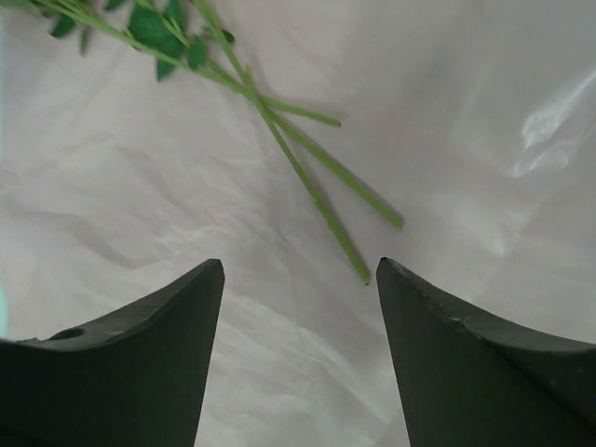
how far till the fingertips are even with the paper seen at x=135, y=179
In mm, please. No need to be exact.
141 millimetres
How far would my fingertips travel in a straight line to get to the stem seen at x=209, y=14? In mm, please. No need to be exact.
258 millimetres
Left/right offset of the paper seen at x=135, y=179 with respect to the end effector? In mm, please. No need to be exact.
left by 138 millimetres
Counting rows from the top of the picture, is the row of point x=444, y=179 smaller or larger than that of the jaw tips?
smaller
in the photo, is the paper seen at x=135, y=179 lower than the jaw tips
no
